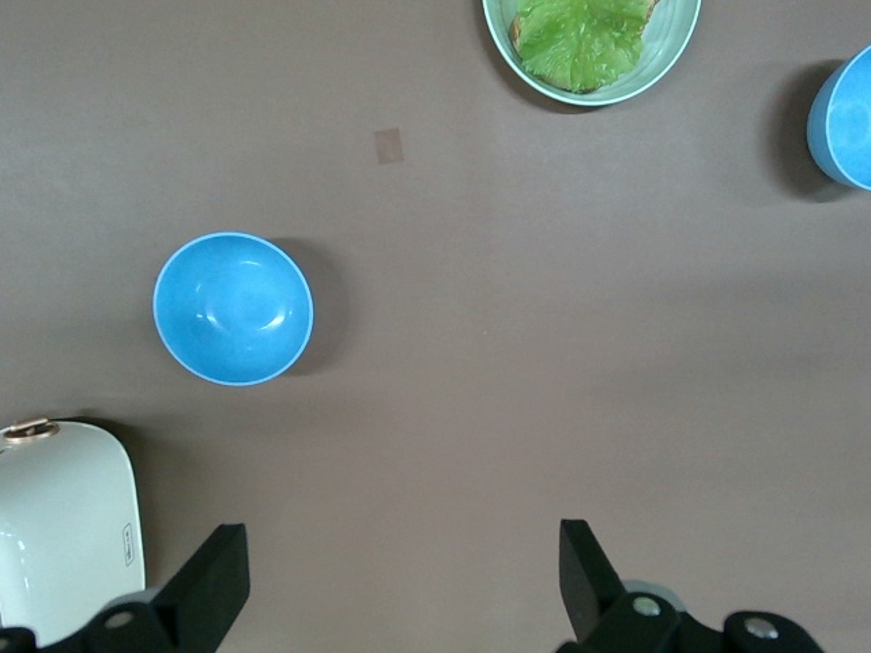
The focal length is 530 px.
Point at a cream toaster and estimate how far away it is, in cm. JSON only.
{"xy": [71, 538], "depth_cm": 41.4}
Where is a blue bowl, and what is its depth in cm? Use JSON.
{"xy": [234, 309], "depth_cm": 49.7}
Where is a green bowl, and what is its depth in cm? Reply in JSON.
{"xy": [670, 27], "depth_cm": 47.9}
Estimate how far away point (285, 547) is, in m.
0.561
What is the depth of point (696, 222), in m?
0.526
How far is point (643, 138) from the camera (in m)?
0.505
